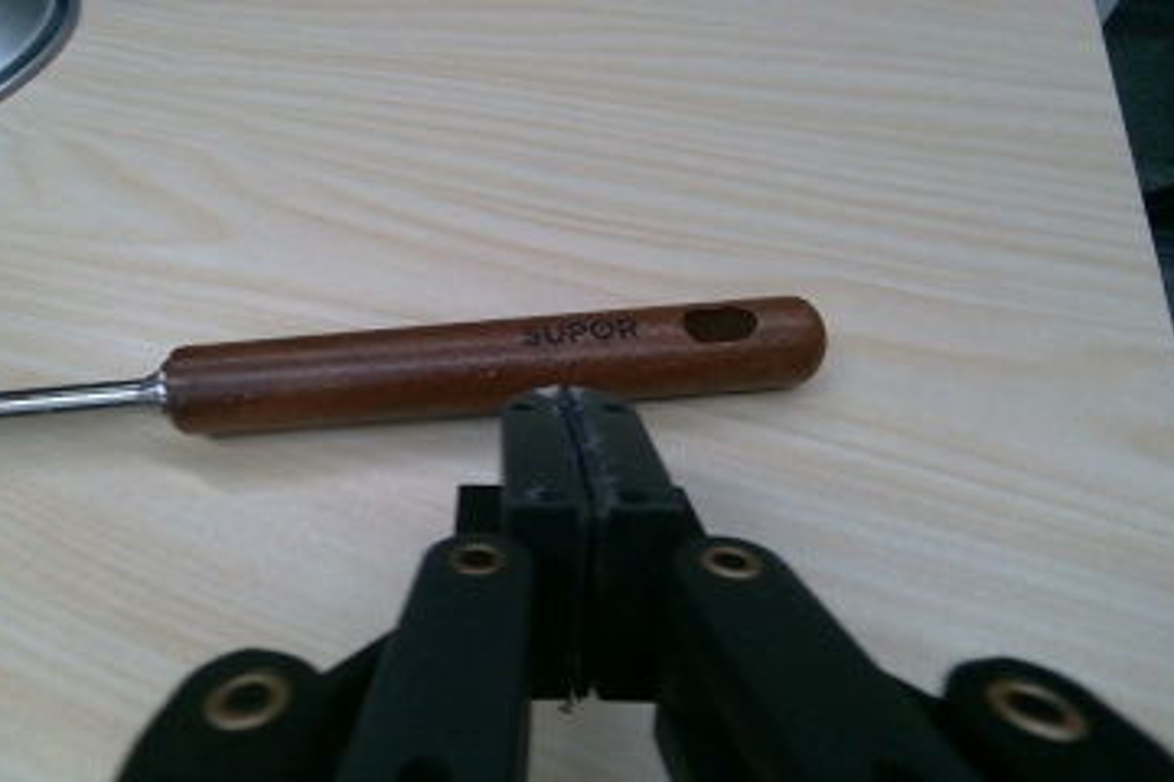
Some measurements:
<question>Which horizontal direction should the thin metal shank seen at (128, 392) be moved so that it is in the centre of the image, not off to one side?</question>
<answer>right</answer>
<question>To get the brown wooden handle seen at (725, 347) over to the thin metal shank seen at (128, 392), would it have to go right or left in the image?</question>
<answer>left</answer>
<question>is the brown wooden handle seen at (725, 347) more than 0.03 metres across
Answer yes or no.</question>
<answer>no</answer>
